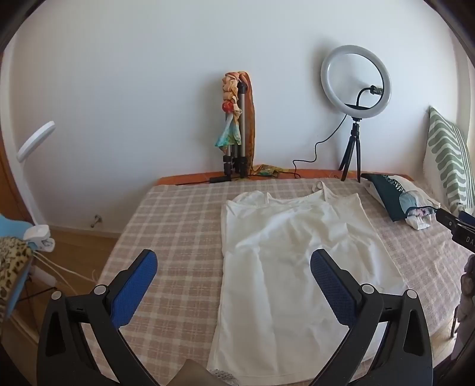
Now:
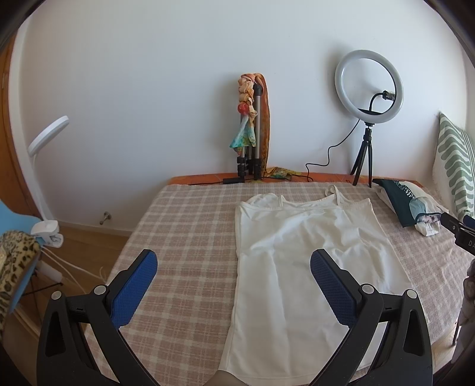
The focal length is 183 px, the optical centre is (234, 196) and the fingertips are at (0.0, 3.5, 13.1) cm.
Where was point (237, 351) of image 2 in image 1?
[223, 350]
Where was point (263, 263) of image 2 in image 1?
[248, 261]
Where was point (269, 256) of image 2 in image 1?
[254, 254]
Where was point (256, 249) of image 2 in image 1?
[241, 247]
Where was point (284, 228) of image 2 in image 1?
[270, 225]
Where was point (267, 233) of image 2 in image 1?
[253, 231]
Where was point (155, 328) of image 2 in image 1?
[144, 328]
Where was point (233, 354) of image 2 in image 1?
[220, 352]
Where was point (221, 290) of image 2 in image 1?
[207, 289]
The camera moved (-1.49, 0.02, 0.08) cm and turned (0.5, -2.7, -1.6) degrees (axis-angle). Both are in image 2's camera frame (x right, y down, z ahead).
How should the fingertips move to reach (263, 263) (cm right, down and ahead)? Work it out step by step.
Same point in image 1: (248, 261)
Lens distortion: small
With the camera's turn undone = (248, 261) rotated by (-0.5, 2.7, 1.6) degrees = (255, 264)
Shift in x = 255 - 263 = -8 px, too small to triangulate
Depth by eye ≈ 30.4 cm
Right of the camera ≈ 5.1 cm
Down from the camera ≈ 11.6 cm
Offset = (right, down, depth) - fingertips = (5.1, 11.6, 30.4) - (0.0, 3.5, 13.1) = (5.1, 8.1, 17.3) cm
Between the fingers? no
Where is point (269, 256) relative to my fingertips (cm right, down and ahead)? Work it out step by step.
Same point in image 1: (254, 254)
Lens distortion: small
With the camera's turn undone = (254, 254) rotated by (-0.5, 2.7, 1.6) degrees = (261, 257)
Shift in x = 261 - 269 = -8 px, too small to triangulate
Depth by eye ≈ 31.1 cm
Right of the camera ≈ 6.3 cm
Down from the camera ≈ 10.7 cm
Offset = (right, down, depth) - fingertips = (6.3, 10.7, 31.1) - (0.0, 3.5, 13.1) = (6.3, 7.2, 18.0) cm
Between the fingers? no
